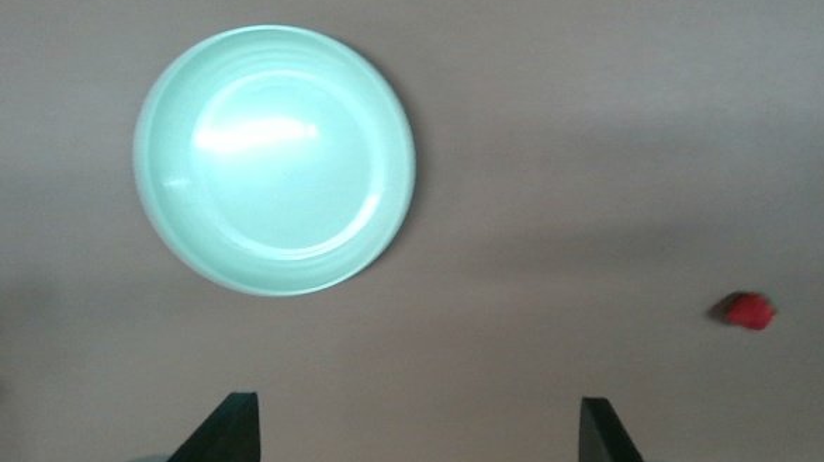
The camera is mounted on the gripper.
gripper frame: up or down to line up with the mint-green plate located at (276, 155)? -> up
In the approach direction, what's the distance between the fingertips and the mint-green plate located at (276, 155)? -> 10 inches
